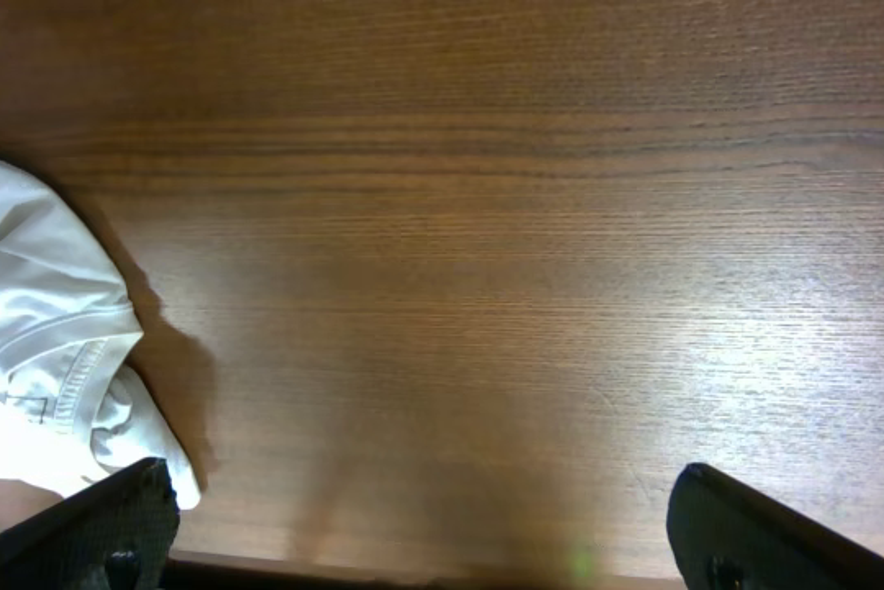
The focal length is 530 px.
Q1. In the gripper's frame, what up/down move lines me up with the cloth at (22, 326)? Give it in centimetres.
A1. down: 7.0

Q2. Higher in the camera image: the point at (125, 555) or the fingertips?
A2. the fingertips

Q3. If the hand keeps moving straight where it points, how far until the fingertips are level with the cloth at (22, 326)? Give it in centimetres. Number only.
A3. 19.0

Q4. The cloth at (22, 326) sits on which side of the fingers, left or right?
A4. left

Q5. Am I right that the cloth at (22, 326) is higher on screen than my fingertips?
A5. yes

